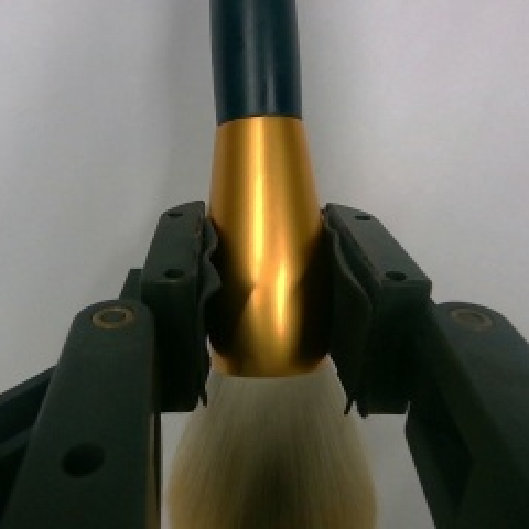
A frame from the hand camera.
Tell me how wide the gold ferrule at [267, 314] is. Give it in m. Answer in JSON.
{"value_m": 0.019}
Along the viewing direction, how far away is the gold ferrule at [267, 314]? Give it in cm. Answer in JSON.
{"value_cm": 8.3}
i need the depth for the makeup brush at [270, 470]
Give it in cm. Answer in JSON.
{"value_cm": 7.9}
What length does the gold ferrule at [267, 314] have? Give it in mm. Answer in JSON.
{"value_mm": 45}
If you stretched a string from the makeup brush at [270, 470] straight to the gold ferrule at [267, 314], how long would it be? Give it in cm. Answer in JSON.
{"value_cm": 2.6}
